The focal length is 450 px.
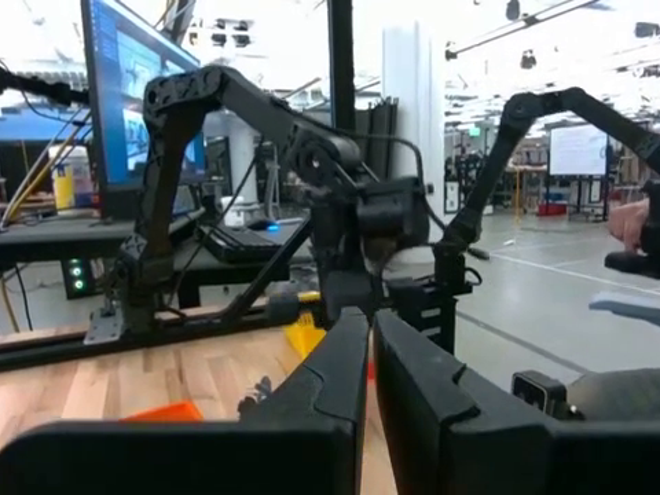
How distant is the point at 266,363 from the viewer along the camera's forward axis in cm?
61.5

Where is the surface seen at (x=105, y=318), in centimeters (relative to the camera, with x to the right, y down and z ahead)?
(-36.7, 11.6, 72.1)

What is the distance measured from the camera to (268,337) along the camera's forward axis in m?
0.702

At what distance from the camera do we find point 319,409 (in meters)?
0.061

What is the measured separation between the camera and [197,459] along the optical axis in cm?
3.6

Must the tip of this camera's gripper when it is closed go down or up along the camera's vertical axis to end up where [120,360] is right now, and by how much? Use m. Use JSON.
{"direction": "down", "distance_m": 0.143}

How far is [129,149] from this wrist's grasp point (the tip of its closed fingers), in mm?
911

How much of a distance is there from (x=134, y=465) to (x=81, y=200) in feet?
4.427

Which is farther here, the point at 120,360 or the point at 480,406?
the point at 120,360

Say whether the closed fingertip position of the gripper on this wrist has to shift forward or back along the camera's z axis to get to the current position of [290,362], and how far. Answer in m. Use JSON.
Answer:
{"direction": "forward", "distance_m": 0.508}

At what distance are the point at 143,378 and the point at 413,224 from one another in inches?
15.77

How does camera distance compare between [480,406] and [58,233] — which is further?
[58,233]

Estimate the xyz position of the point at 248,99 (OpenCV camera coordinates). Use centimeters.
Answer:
(-9.5, -17.2, 51.9)

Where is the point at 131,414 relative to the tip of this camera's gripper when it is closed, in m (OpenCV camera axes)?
(-0.235, 0.169, 0.390)

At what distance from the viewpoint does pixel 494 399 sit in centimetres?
6.4

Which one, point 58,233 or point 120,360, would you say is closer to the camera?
point 120,360

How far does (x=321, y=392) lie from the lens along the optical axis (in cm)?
6.6

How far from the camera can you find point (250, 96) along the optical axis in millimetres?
518

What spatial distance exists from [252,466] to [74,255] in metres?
0.975

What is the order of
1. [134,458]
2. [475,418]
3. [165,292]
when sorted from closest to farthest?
[134,458] < [475,418] < [165,292]

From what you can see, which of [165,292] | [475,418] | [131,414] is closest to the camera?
[475,418]

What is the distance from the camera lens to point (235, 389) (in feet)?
1.790

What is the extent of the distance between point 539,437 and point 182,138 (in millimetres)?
617

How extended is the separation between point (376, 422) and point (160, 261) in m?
0.384

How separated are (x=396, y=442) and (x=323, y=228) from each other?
40.8cm

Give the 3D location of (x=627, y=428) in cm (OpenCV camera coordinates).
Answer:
(2.4, 1.4, 3.5)

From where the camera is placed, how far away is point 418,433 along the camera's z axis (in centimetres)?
7.0
